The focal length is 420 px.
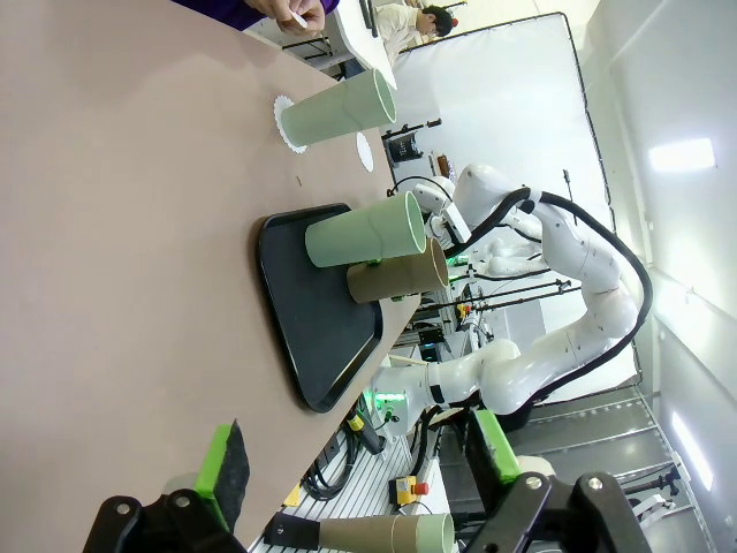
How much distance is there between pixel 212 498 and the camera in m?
0.095

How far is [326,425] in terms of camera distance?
1.789ft

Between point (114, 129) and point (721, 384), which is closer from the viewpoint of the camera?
point (114, 129)

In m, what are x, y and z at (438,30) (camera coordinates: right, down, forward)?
(0.491, -1.714, 2.474)

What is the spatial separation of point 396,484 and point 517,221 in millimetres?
1739

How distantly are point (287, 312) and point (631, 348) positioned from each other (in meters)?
3.785

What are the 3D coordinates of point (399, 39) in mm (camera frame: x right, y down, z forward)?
(222, -1638, 2504)

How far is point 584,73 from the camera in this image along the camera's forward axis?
327.0 centimetres

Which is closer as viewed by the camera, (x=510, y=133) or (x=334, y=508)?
(x=334, y=508)

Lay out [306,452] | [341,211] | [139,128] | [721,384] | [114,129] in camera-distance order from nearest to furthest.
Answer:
[114,129] < [139,128] < [306,452] < [341,211] < [721,384]

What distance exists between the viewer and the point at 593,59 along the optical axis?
3214 mm

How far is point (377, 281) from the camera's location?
0.683 metres

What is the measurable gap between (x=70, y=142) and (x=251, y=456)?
33.9 centimetres

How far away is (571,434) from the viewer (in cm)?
373.8

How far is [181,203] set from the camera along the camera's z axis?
0.374 metres

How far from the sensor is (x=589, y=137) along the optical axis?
10.004 feet

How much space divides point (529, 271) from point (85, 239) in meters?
2.376

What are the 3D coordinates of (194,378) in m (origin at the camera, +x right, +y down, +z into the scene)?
(-0.155, 0.087, 0.348)

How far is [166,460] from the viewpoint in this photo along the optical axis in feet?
0.962

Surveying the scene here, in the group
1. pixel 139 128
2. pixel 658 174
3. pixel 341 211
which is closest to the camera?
pixel 139 128

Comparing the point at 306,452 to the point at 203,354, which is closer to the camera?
the point at 203,354

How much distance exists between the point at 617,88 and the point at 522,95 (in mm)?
1167

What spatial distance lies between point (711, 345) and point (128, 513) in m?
3.725
